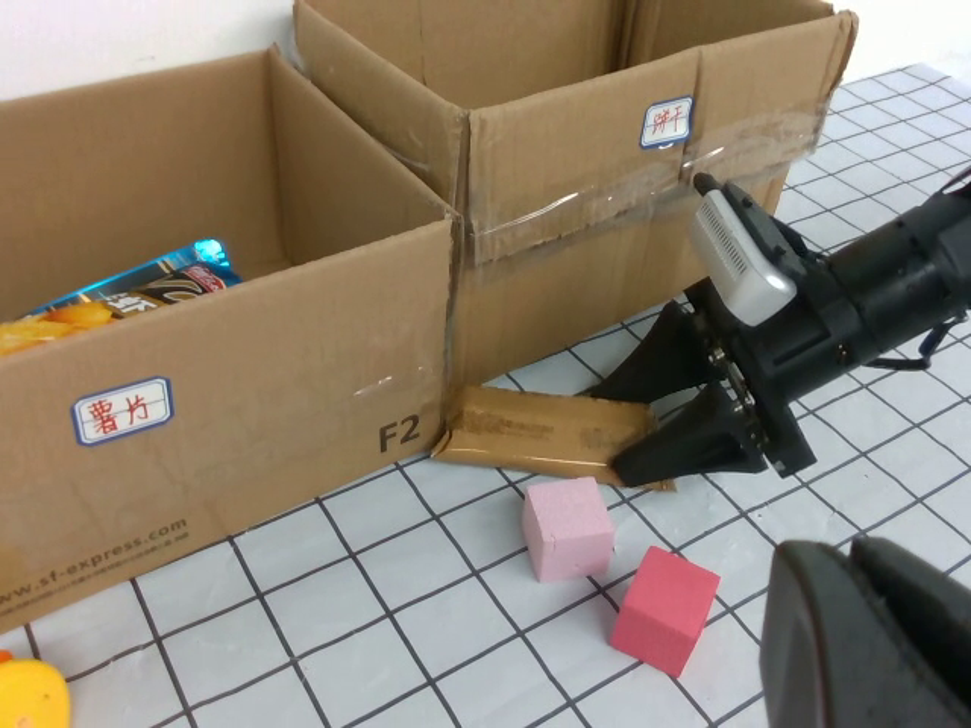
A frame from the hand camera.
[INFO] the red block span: 4.9 centimetres
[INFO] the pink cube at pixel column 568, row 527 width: 4.4 centimetres
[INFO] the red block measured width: 3.4 centimetres
